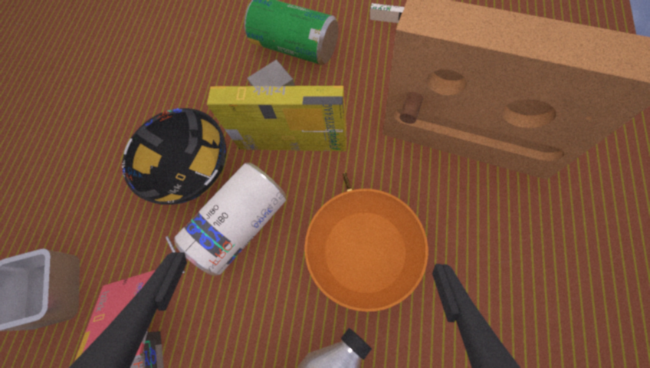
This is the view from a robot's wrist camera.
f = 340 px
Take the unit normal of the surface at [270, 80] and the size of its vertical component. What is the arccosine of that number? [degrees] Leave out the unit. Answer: 0
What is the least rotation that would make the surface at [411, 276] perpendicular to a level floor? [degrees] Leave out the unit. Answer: 29
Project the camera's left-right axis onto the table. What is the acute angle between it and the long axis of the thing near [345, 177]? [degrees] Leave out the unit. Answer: 76
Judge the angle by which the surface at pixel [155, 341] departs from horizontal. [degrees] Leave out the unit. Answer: 90
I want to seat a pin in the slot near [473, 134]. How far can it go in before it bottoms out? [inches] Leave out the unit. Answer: 0.4
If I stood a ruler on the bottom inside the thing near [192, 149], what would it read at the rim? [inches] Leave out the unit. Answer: 1.7
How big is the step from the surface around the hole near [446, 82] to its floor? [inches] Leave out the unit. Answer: 0.7
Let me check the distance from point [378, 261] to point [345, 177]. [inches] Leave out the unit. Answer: 4.3
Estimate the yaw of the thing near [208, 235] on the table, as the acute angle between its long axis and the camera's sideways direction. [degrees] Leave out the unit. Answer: 50
